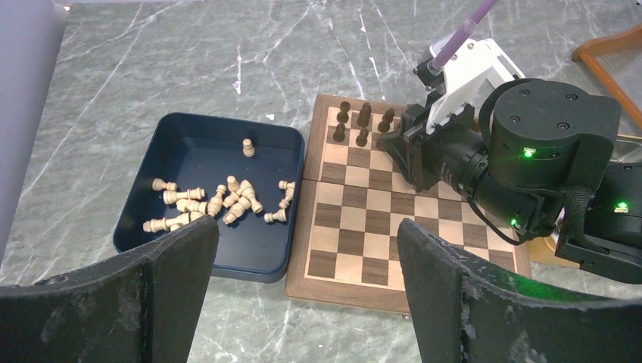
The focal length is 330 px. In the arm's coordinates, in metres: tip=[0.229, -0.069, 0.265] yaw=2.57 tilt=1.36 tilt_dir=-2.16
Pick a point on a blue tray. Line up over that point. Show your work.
Blue tray: at (194, 155)
Spot straight below the gripper: (296, 295)
Offset right in the picture: about -0.147 m
Offset up in the picture: about 0.184 m
Picture right, in the arm's axes = (cos(yaw), sin(yaw)) = (cos(2.57), sin(2.57)) = (-0.841, 0.541)
Picture up, in the arm's axes = (-sin(yaw), cos(yaw)) = (-0.541, -0.841)
Move = offset right * picture right + offset up * picture up = -0.147 * (-0.841, 0.541) + 0.184 * (-0.541, -0.841) = (0.024, -0.234) m
Goal = tip + move = (0.229, -0.069) + (0.024, -0.234) = (0.253, -0.303) m
Distance to move = sqrt(0.024^2 + (-0.234)^2) = 0.235 m
Already lined up (within 0.02 m)? 0.235 >= 0.02, so no
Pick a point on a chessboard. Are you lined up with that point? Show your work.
Chessboard: at (357, 197)
Spot straight below the gripper: (296, 295)
Offset right in the picture: about 0.072 m
Offset up in the picture: about 0.120 m
Picture right, in the arm's axes = (cos(yaw), sin(yaw)) = (cos(2.57), sin(2.57)) = (-0.841, 0.541)
Picture up, in the arm's axes = (-sin(yaw), cos(yaw)) = (-0.541, -0.841)
Move = offset right * picture right + offset up * picture up = 0.072 * (-0.841, 0.541) + 0.120 * (-0.541, -0.841) = (-0.125, -0.062) m
Goal = tip + move = (0.229, -0.069) + (-0.125, -0.062) = (0.104, -0.131) m
Distance to move = sqrt((-0.125)^2 + (-0.062)^2) = 0.140 m
Lined up (within 0.02 m)? 0.140 >= 0.02, so no
